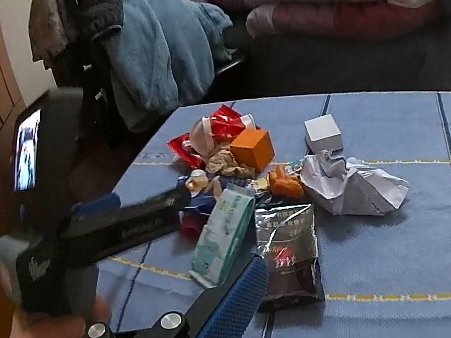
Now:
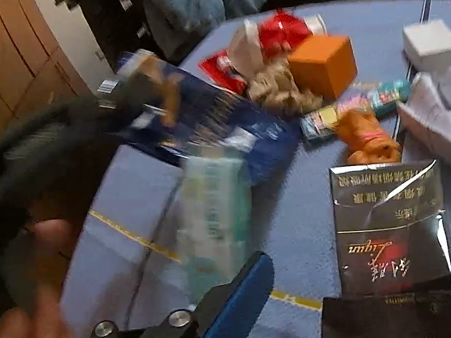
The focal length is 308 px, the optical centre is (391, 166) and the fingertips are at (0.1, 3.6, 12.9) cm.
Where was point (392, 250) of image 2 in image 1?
[286, 252]
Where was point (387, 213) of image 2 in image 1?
[284, 232]
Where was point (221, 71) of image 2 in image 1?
[185, 150]
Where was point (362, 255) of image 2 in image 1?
[270, 255]
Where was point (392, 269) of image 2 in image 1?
[287, 261]
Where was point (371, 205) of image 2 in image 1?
[275, 228]
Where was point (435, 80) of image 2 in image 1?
[318, 158]
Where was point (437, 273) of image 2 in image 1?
[306, 258]
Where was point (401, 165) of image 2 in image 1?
[294, 207]
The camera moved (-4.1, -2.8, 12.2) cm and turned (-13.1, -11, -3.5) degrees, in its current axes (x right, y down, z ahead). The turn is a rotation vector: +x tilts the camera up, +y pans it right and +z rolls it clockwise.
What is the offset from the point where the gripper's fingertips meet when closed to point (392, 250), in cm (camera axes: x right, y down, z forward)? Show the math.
Same point in image 1: (286, 252)
Lens distortion: too large to triangulate
Depth by eye ≈ 12.3 cm
Right of the camera = (x − centre x) × depth / focal length = (392 − 391) × 12.3 / 308 = 0.0 cm
Down from the camera = (y − centre y) × depth / focal length = (250 − 166) × 12.3 / 308 = 3.4 cm
From the fingertips = (right, down, depth) − fingertips = (0.0, 3.4, 12.3) − (0.1, 3.6, 12.9) = (-0.1, -0.2, -0.6) cm
If I closed now, would that point be between the fingertips? yes
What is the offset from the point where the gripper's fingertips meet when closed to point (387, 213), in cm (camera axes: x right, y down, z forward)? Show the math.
Same point in image 1: (284, 232)
Lens distortion: too large to triangulate
Depth by eye ≈ 13.3 cm
Right of the camera = (x − centre x) × depth / focal length = (387 − 391) × 13.3 / 308 = -0.2 cm
Down from the camera = (y − centre y) × depth / focal length = (213 − 166) × 13.3 / 308 = 2.0 cm
From the fingertips = (right, down, depth) − fingertips = (-0.2, 2.0, 13.3) − (0.1, 3.6, 12.9) = (-0.3, -1.6, 0.4) cm
If I closed now, would that point be between the fingertips? maybe
